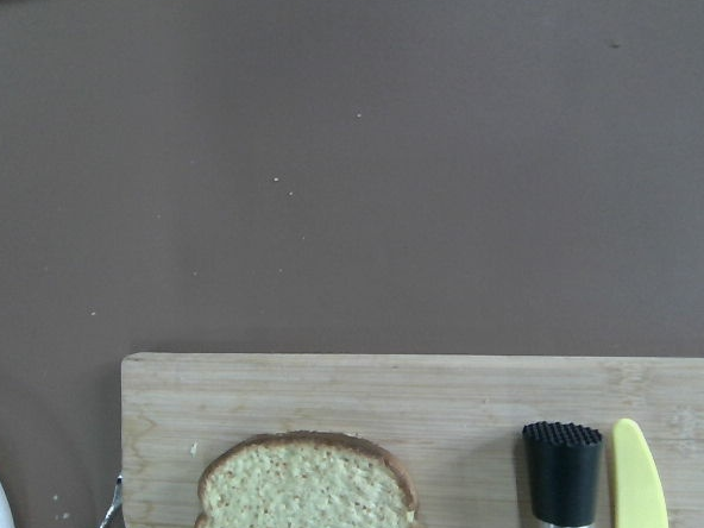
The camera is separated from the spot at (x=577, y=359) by 25 cm.
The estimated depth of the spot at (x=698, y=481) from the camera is 24 cm.
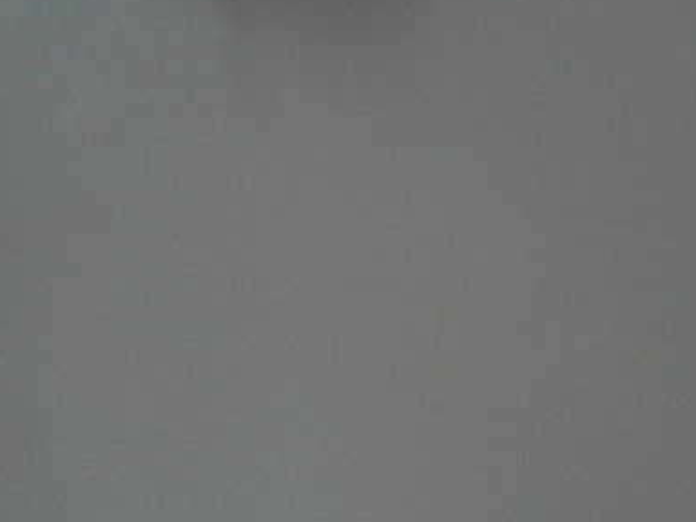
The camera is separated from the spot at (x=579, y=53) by 40 cm.
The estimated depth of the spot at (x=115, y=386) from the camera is 44 cm.
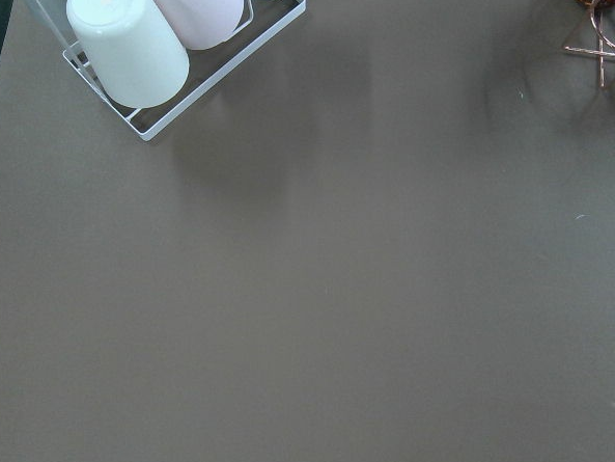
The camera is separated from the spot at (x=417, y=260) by 45 cm.
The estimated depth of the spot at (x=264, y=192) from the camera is 47 cm.
